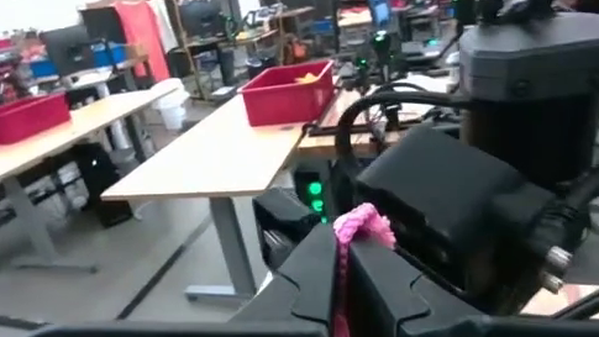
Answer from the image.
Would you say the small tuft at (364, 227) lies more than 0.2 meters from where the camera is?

No.

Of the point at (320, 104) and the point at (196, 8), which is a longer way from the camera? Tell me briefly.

The point at (196, 8) is further away.

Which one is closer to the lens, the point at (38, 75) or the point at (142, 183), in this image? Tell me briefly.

I'd say the point at (142, 183).

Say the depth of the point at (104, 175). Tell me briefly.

Close to 3.33 meters.

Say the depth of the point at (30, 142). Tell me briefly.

Maybe 2.69 meters.

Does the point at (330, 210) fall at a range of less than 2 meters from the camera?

No.

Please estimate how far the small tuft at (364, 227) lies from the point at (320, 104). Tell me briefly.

Around 2.11 meters, point to point.

